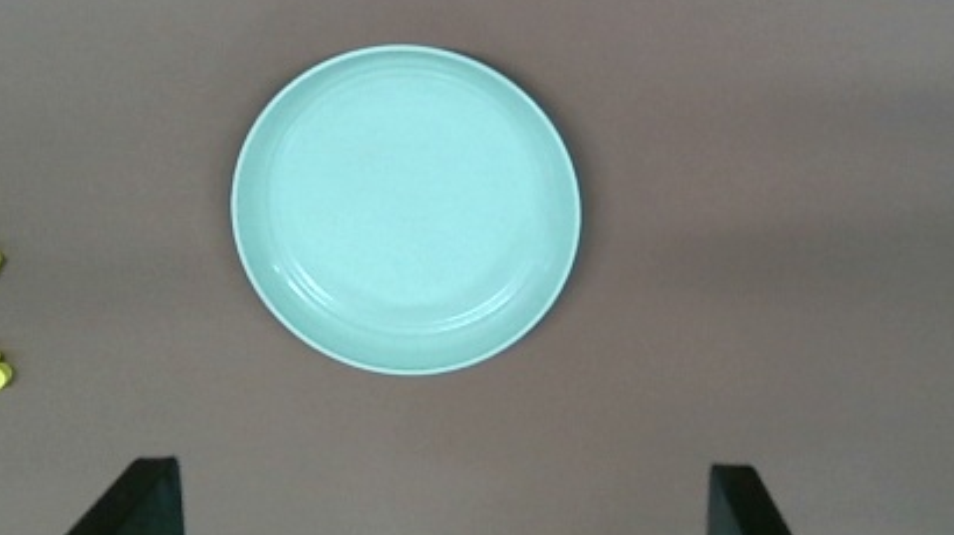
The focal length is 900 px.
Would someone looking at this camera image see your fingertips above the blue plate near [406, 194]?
no
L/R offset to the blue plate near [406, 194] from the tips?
left by 49 mm
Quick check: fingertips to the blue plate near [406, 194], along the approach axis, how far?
369 mm
